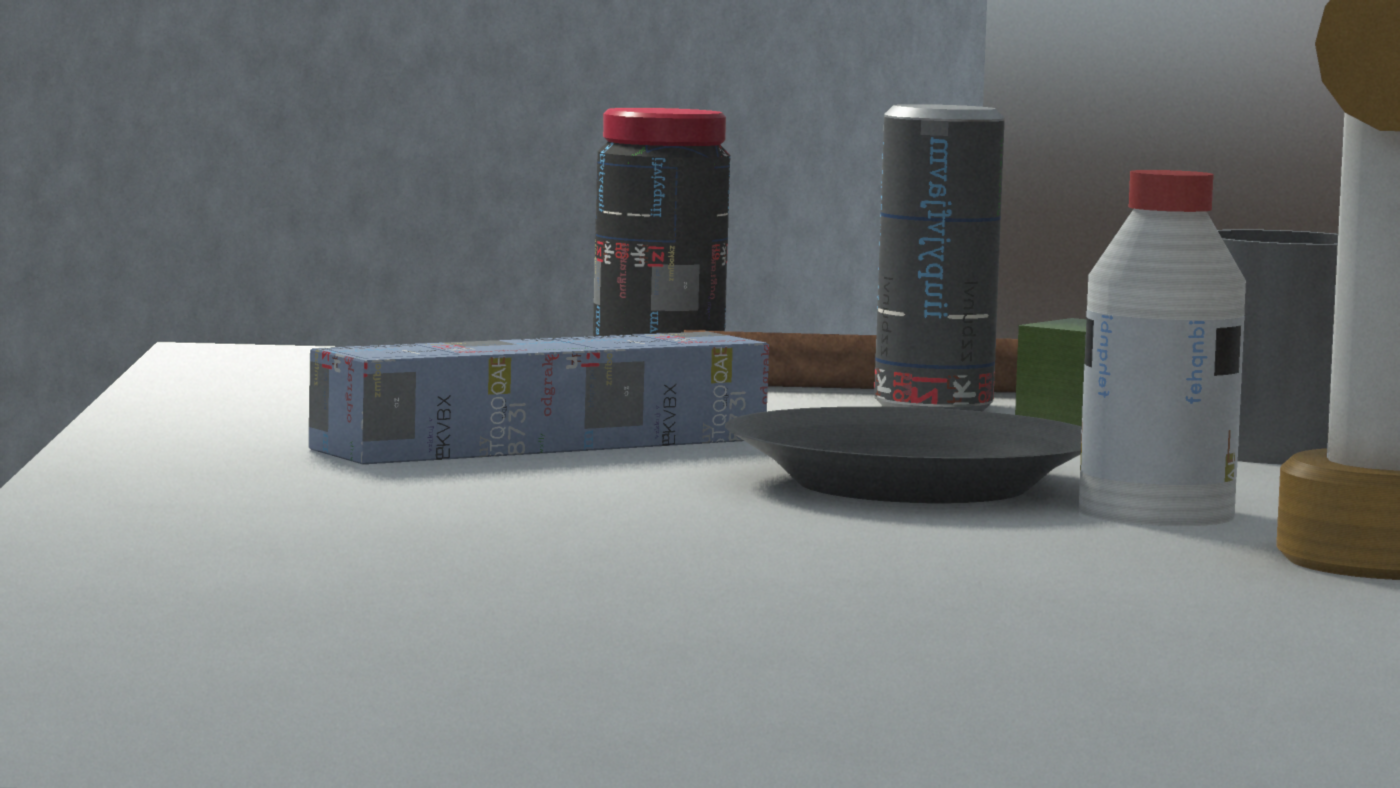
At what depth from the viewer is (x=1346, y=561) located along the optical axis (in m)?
1.199

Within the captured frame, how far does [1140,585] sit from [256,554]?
28.9 cm

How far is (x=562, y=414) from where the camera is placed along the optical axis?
4.713 feet

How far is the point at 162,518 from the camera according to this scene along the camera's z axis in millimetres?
1251

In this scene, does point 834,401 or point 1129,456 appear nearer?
point 1129,456

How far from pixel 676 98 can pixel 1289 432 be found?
4.614 m

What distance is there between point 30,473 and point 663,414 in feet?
0.864

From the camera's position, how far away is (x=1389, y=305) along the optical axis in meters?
1.200

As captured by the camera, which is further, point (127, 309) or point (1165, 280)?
point (127, 309)

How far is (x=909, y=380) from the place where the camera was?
158.8 centimetres

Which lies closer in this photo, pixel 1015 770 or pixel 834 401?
pixel 1015 770

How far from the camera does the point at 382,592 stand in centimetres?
112.2

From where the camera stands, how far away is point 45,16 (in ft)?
15.832

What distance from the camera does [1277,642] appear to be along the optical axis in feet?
3.552

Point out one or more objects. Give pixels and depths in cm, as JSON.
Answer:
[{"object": "plate", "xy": [911, 440], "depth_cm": 142.7}, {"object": "can", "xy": [939, 256], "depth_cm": 157.8}]

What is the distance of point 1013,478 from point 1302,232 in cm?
25.0

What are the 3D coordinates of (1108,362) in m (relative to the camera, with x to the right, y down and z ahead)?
(0.147, -0.011, 1.301)

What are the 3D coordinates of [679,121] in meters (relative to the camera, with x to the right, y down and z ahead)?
(-0.010, -0.127, 1.683)
